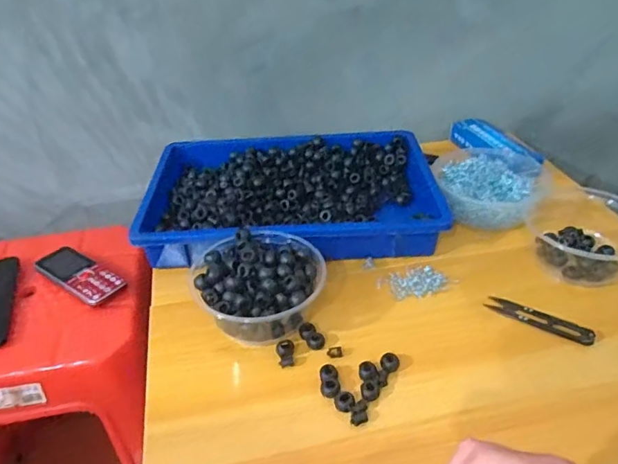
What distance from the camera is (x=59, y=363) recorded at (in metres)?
0.550

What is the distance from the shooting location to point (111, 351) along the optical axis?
1.848 ft

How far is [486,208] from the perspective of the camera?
0.633 metres

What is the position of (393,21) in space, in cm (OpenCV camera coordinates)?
(12.2, -30.5, 75.0)

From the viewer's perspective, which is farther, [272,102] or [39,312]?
[272,102]

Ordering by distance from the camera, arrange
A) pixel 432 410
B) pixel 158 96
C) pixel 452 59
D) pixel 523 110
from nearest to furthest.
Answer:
1. pixel 432 410
2. pixel 158 96
3. pixel 452 59
4. pixel 523 110

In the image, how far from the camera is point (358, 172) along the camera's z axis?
73.5cm

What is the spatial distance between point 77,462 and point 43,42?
2.468 feet

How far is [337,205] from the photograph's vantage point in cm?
68.8

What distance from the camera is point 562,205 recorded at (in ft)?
2.272

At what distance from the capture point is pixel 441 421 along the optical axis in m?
0.442

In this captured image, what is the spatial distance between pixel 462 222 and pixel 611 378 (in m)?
0.253

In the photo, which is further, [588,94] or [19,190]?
[588,94]

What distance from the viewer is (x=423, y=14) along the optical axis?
2.498ft

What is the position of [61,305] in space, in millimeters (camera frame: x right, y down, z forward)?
(-303, 89, 617)

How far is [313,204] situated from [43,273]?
357mm

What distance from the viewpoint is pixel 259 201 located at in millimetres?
663

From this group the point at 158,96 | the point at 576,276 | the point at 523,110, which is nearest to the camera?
the point at 576,276

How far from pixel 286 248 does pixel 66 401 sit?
0.303m

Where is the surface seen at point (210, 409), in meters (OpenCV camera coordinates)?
(-0.089, 0.159, 0.455)

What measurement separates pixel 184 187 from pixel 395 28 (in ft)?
1.263

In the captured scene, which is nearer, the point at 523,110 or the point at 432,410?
the point at 432,410

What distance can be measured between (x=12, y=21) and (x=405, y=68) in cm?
54.7
